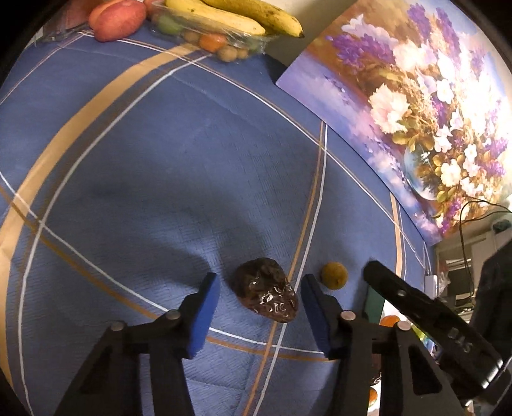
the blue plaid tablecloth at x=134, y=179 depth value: 11.2 centimeters.
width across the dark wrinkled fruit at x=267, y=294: 3.4 centimeters.
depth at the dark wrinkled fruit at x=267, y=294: 11.3 centimeters.
